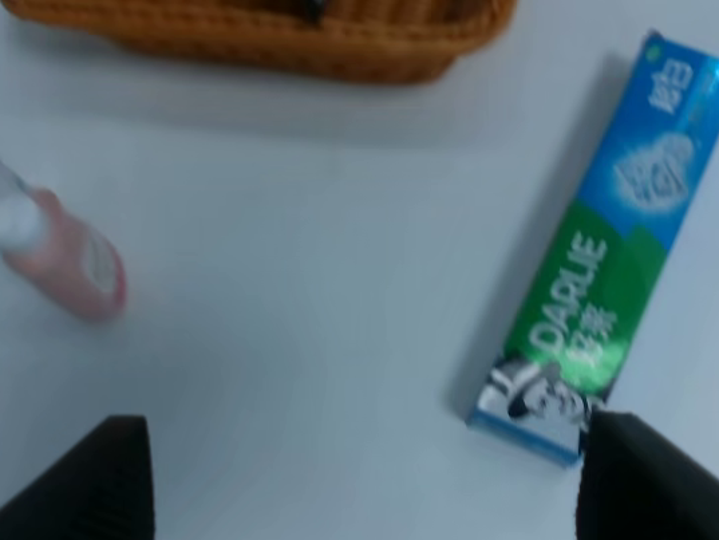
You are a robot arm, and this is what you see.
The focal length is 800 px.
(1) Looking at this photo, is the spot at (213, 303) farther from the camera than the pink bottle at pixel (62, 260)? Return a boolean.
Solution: True
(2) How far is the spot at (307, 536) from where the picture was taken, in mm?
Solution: About 419 millimeters
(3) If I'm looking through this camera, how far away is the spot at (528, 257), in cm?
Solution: About 46.0 centimeters
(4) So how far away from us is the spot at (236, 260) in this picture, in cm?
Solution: About 47.6 centimeters
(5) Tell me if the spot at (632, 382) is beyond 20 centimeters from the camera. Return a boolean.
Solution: True
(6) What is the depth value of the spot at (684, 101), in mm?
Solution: About 439 millimeters
